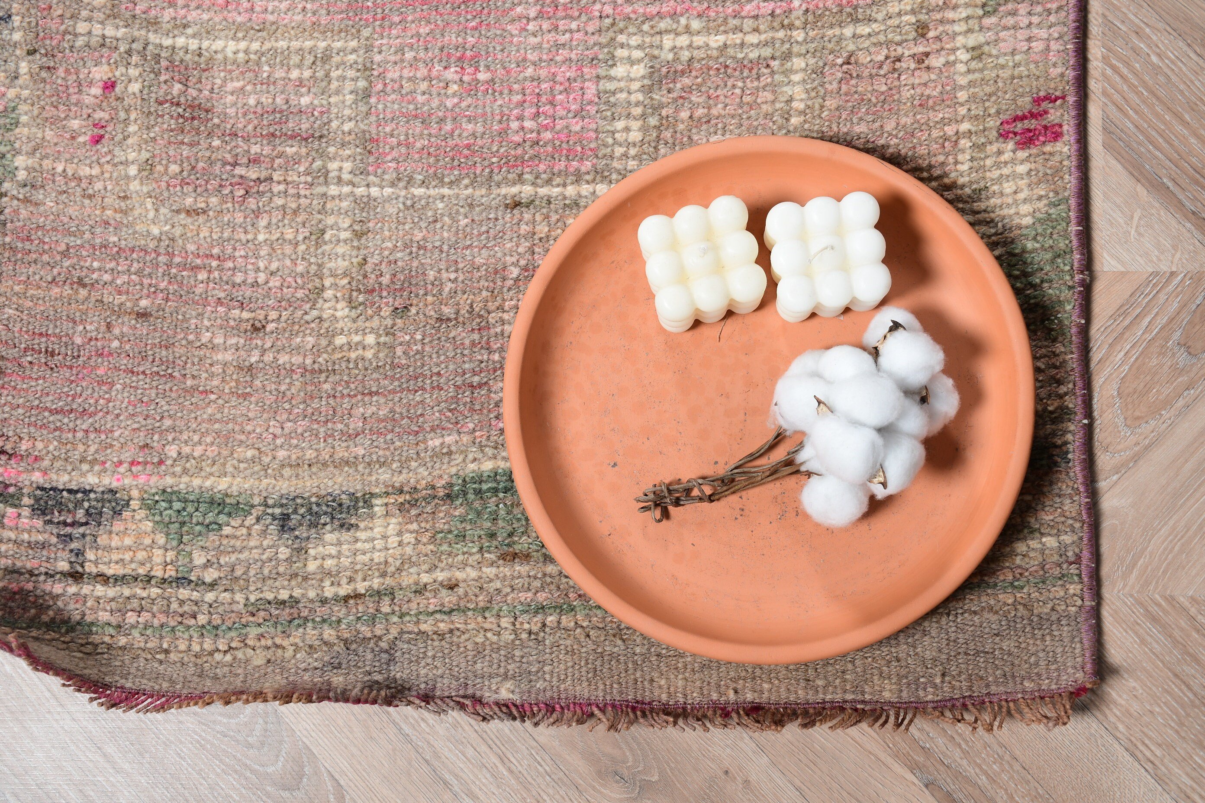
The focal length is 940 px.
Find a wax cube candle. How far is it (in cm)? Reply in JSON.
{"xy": [701, 263], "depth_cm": 42.7}
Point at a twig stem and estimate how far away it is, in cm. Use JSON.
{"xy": [722, 480], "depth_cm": 44.2}
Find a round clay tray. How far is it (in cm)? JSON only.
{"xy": [720, 408], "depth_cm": 45.5}
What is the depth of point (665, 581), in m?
0.449
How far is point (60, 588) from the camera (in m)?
0.491
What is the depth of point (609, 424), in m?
0.456
